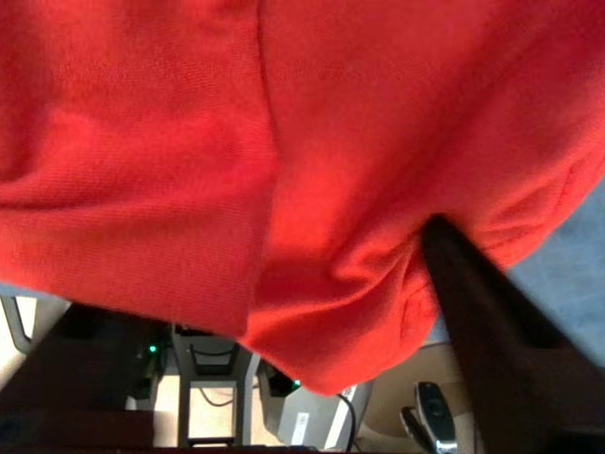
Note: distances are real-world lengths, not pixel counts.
point (561, 289) → point (590, 334) length ... 5 centimeters
distance camera to point (563, 291) ... 16 centimeters
point (579, 306) ↔ point (563, 291) distance ... 2 centimeters
camera-nearest of point (561, 289) and point (590, 334) ... point (561, 289)
distance camera to point (596, 189) ... 13 centimeters
relative depth point (579, 306) wrt point (597, 182) ... 5 centimeters
